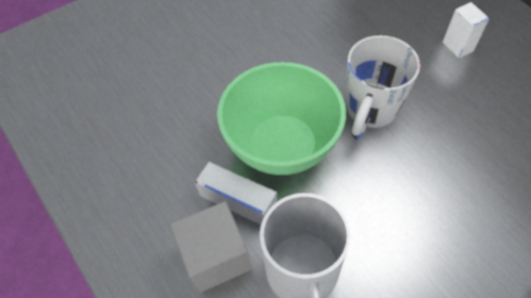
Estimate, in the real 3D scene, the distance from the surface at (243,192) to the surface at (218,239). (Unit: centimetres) 6.5
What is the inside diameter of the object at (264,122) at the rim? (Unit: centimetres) 12.2
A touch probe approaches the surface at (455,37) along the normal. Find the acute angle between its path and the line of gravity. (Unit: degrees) 90
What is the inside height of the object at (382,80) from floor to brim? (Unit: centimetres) 6.8
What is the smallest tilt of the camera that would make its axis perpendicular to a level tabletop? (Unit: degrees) 33
